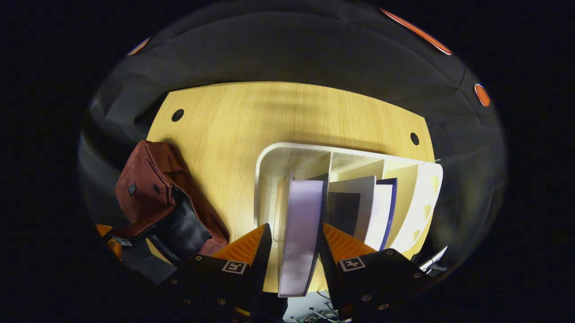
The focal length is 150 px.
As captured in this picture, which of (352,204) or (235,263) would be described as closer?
(235,263)

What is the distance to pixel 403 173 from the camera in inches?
7.78

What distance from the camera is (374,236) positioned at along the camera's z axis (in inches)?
3.87

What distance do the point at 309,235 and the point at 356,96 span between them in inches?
18.83

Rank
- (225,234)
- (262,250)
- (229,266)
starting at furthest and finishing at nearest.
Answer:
(225,234)
(262,250)
(229,266)

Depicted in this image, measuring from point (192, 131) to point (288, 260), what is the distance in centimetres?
41.2

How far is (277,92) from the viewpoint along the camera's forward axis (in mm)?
369

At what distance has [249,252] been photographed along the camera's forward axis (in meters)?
0.088

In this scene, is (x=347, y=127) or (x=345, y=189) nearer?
(x=345, y=189)

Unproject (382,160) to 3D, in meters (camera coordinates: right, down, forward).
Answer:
(0.131, -0.007, 0.168)

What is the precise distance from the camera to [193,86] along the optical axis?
0.347 m

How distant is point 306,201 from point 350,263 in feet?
0.221

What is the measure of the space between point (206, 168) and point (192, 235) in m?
0.205

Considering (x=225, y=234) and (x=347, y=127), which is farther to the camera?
(x=347, y=127)

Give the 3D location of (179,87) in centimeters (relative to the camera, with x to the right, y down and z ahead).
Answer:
(-38.6, -31.2, 32.4)

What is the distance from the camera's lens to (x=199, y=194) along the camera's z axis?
294 millimetres

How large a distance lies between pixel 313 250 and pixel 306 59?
36.6cm

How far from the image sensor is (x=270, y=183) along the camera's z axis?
315 millimetres

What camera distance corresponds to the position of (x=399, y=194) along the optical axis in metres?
0.202

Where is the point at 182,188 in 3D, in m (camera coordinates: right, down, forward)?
(-0.230, 0.058, 0.248)

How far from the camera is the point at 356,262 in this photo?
60mm

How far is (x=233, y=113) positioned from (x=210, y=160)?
0.509 feet

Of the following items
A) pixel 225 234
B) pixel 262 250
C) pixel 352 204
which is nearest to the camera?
pixel 262 250
